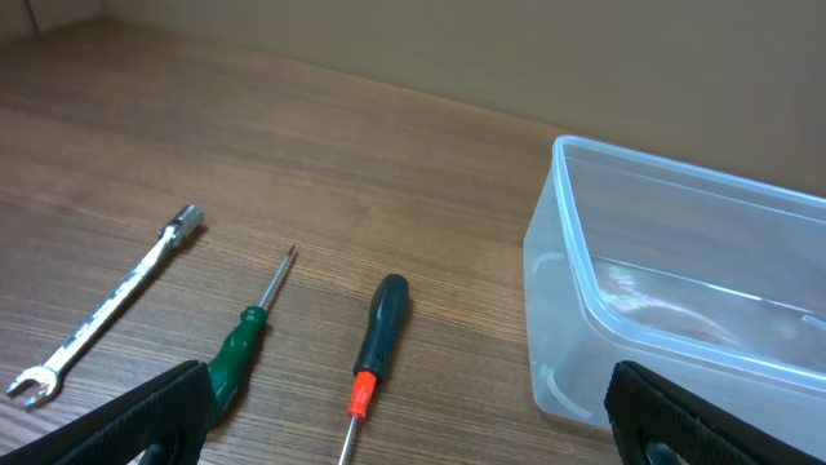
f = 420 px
(1) Told to pick the object farther right in the photo, which should the robot choose: the green-handled screwdriver at (230, 362) or the black-handled screwdriver at (391, 299)?
Solution: The black-handled screwdriver
(2) If the robot visits the black-handled screwdriver at (391, 299) first and then the green-handled screwdriver at (230, 362), which way does it travel between them, left or right?
Solution: Left
